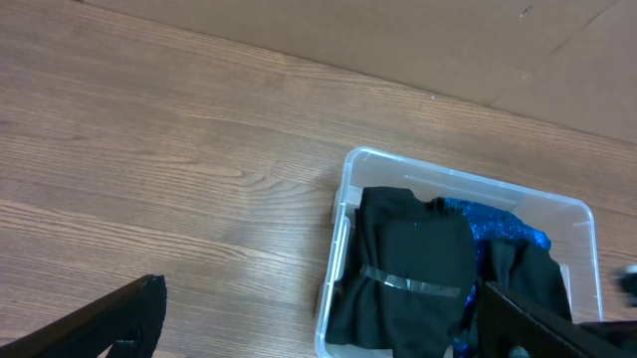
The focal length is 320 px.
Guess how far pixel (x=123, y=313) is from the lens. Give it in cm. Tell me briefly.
It's roughly 7.6 centimeters from the lens.

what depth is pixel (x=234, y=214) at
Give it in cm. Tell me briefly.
I'd say 52.5 centimeters.

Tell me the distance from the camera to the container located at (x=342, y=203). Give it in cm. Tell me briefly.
It's about 42.9 centimeters away.

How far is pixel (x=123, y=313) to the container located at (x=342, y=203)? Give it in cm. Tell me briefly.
Straight line: 36.1 centimeters.

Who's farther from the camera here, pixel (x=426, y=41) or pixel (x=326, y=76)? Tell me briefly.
I'd go with pixel (x=326, y=76).

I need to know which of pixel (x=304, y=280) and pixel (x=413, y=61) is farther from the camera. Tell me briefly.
Pixel (x=413, y=61), it's more distant.

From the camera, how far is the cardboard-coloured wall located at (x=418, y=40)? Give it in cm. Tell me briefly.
Approximately 55.2 centimeters.

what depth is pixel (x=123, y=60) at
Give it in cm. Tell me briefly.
57.0 centimeters, roughly.

